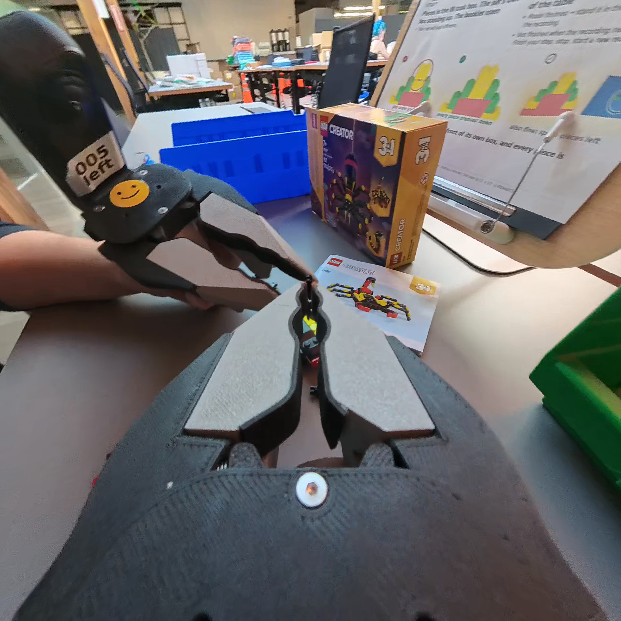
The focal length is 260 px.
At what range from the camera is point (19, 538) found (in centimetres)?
14.8

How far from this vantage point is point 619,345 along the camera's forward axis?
0.16 meters

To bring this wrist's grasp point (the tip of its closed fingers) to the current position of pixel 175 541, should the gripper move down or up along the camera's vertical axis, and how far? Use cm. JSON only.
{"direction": "down", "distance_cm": 5.2}

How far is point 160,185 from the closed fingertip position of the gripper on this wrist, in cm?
13.5

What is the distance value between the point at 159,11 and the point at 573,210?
7.53 meters

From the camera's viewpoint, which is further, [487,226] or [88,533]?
[487,226]

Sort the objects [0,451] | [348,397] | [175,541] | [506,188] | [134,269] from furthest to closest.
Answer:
[506,188] > [0,451] > [134,269] > [348,397] > [175,541]

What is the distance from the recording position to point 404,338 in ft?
0.76

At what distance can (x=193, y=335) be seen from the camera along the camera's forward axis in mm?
252

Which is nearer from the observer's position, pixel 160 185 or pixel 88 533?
pixel 88 533

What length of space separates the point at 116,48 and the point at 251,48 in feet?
7.39

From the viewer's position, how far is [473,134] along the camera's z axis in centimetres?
25.8

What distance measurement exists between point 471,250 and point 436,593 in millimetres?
358

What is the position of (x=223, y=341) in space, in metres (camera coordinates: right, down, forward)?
(-0.031, 0.011, 0.092)

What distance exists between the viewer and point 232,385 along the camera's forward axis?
0.08 metres

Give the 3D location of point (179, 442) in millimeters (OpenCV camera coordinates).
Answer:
(-31, 31, 62)

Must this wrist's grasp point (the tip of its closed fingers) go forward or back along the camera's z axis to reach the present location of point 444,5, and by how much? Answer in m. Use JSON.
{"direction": "forward", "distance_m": 0.131}

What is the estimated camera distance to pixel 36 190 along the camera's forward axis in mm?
2943

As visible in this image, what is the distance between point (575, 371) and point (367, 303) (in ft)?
0.51

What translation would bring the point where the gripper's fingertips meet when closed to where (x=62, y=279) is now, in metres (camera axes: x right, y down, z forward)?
(-0.240, -0.016, 0.100)

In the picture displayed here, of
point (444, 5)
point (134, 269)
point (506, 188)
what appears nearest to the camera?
point (134, 269)

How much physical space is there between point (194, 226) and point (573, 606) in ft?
0.76

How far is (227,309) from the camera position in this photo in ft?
0.91

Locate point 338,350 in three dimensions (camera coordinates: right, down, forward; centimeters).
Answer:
(1.0, 1.4, 8.9)

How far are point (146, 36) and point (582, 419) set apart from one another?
22.782ft

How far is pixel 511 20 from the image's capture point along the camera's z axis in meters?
0.23
